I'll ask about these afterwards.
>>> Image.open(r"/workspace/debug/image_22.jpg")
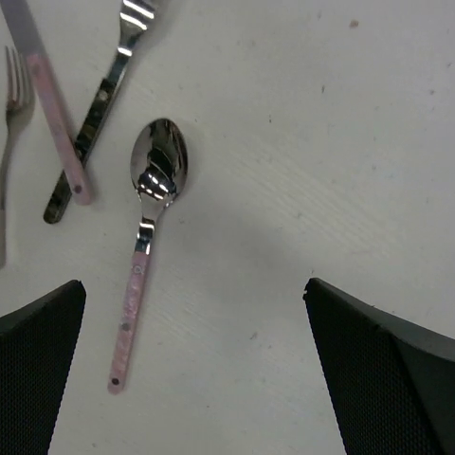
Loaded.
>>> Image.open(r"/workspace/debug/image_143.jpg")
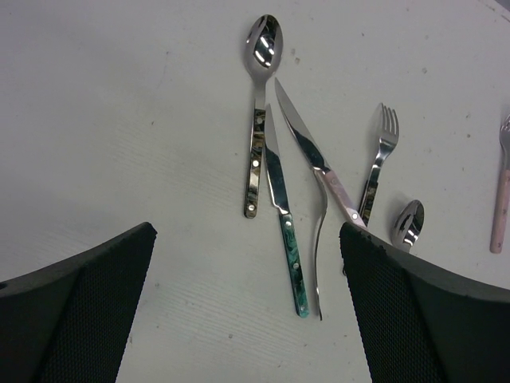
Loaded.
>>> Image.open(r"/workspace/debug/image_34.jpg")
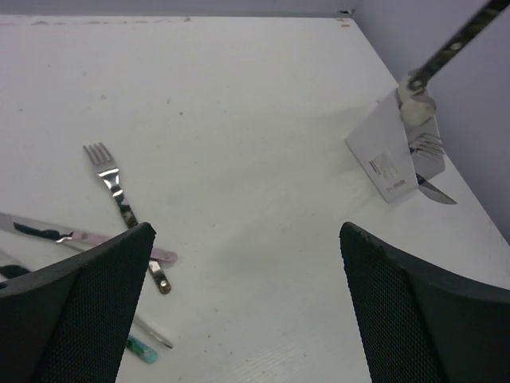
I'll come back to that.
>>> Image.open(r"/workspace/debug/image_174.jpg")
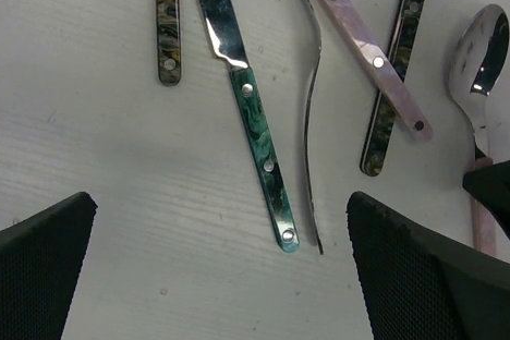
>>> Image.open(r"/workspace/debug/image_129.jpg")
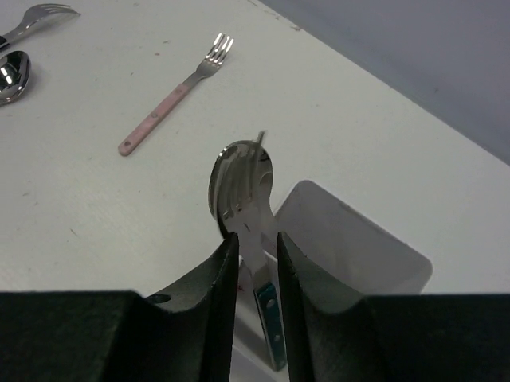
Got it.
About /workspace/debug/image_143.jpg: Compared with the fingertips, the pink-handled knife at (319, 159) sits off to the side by 3.0 inches right.
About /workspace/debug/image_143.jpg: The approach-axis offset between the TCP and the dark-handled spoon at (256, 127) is 7.4 inches.
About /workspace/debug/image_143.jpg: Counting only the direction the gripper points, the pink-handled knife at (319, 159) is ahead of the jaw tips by 7.1 inches.
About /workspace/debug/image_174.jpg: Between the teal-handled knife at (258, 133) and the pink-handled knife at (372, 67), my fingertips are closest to the teal-handled knife.
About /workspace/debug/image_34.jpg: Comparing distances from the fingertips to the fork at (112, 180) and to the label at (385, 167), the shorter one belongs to the fork.
